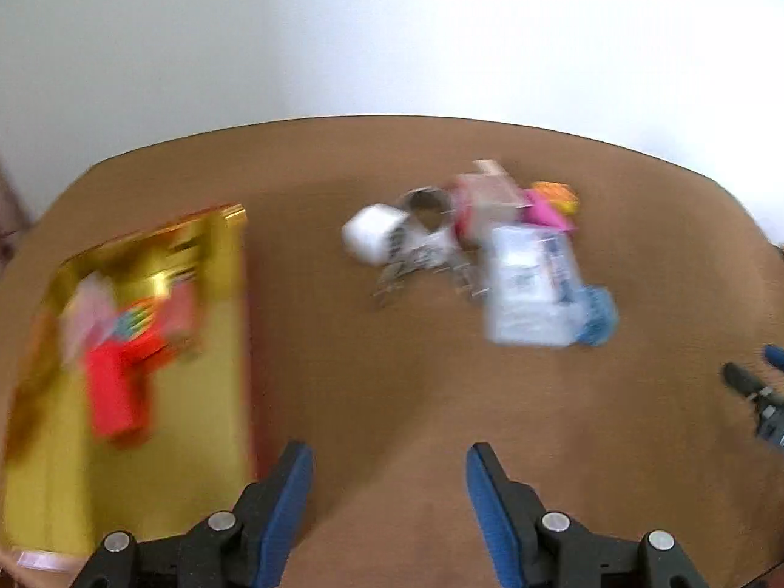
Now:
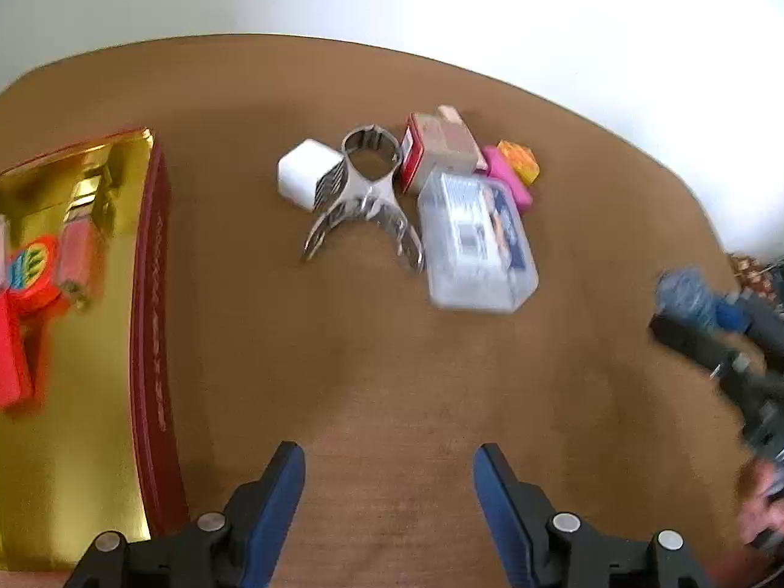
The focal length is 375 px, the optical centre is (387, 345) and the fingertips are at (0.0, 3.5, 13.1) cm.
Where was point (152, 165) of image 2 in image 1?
[243, 237]
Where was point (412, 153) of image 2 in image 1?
[464, 208]
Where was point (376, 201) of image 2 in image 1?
[434, 252]
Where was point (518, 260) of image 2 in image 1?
[570, 294]
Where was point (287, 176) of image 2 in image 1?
[352, 238]
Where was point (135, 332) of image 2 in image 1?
[239, 376]
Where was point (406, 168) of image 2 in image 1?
[460, 221]
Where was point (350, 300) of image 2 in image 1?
[420, 337]
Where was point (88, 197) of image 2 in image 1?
[187, 265]
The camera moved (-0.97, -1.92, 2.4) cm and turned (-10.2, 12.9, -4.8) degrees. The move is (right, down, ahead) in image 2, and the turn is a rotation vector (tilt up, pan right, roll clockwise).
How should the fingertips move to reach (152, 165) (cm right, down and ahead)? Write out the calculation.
Match in image 1: (243, 237)
Lens distortion: too large to triangulate
Depth by eye ≈ 15.8 cm
Right of the camera ≈ -12.9 cm
Down from the camera ≈ -9.8 cm
Offset = (right, down, depth) - fingertips = (-12.9, -9.8, 15.8) - (0.0, 3.5, 13.1) = (-12.9, -13.3, 2.7) cm
Between the fingers? no
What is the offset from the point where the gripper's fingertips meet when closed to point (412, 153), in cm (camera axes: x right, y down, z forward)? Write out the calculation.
Match in image 1: (464, 208)
Lens distortion: too large to triangulate
Depth by eye ≈ 22.4 cm
Right of the camera ≈ 1.6 cm
Down from the camera ≈ -12.7 cm
Offset = (right, down, depth) - fingertips = (1.6, -12.7, 22.4) - (0.0, 3.5, 13.1) = (1.6, -16.2, 9.3) cm
Between the fingers? no
